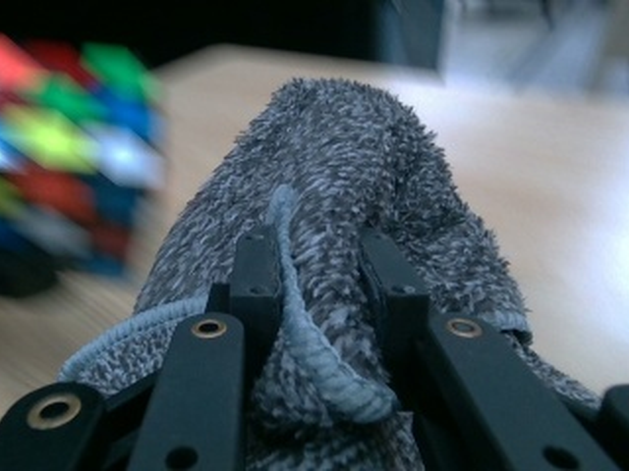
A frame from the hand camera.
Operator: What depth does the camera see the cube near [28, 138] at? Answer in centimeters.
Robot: 11.6 cm.
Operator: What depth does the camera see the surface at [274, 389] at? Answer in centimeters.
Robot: 7.0 cm.
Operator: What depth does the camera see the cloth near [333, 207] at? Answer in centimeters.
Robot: 9.5 cm.
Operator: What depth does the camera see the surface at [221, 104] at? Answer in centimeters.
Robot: 47.7 cm.
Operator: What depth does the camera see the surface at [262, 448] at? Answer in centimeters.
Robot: 7.0 cm.
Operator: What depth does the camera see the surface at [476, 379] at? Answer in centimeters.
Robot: 6.0 cm.
